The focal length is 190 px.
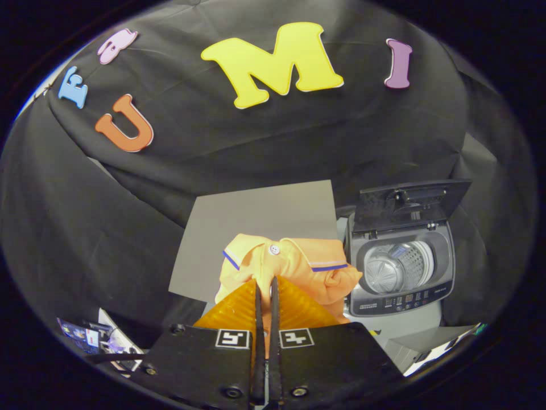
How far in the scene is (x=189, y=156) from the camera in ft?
1.414

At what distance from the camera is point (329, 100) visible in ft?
1.000

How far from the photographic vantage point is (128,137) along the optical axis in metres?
0.345

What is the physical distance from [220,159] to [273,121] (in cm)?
17.9

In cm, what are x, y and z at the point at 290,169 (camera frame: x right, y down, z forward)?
(4.8, -10.7, 48.6)

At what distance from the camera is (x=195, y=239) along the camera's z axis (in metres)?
0.250

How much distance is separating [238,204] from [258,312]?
0.192 m

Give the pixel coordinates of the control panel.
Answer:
[400,300]

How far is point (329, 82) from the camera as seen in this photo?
25.7 centimetres

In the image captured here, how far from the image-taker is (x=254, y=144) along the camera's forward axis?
41.1 centimetres

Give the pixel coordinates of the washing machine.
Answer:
(400,273)

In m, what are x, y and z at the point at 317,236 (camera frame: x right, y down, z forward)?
(0.049, 0.038, 0.197)

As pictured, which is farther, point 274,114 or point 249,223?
point 274,114

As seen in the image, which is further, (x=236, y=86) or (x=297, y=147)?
(x=297, y=147)

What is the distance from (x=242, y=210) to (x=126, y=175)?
0.499 meters

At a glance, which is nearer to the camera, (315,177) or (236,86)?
(236,86)

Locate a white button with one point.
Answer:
(274, 249)

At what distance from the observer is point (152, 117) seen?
311mm

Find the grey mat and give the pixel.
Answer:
[252, 222]

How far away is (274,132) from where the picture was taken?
0.382 meters

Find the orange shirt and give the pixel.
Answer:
(292, 265)

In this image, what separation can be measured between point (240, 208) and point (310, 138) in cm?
26.3
